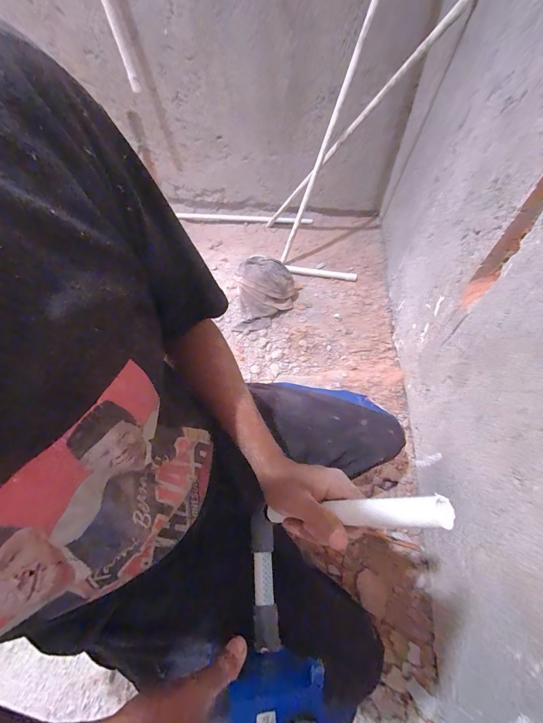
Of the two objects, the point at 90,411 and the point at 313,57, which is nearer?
the point at 90,411

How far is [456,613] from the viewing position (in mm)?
492

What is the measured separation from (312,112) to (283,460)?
1.19 meters

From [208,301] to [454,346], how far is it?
473 millimetres

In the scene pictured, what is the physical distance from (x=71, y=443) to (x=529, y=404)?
1.586 ft

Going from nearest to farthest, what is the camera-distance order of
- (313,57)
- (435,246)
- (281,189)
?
(435,246) < (313,57) < (281,189)

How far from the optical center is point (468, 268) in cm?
54.7

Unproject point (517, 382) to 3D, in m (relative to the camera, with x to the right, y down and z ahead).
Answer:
(0.322, 0.029, 0.403)

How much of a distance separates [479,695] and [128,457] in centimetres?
57.9

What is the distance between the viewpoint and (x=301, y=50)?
36.69 inches

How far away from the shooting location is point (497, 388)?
44.2 cm

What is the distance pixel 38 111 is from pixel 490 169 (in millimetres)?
631

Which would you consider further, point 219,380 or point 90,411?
point 219,380

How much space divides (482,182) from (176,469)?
0.67m

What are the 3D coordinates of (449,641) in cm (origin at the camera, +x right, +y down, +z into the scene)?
(29.8, 46.9, 50.9)

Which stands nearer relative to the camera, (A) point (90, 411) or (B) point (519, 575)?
(A) point (90, 411)

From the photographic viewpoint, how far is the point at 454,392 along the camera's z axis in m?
0.56

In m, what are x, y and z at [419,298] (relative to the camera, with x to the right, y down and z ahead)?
(0.364, -0.153, 0.751)

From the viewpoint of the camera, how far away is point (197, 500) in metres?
0.36

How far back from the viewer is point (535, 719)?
33.0 cm

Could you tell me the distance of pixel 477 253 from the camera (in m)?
0.52

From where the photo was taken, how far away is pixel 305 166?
1.18 m

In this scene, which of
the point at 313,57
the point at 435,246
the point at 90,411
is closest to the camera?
the point at 90,411
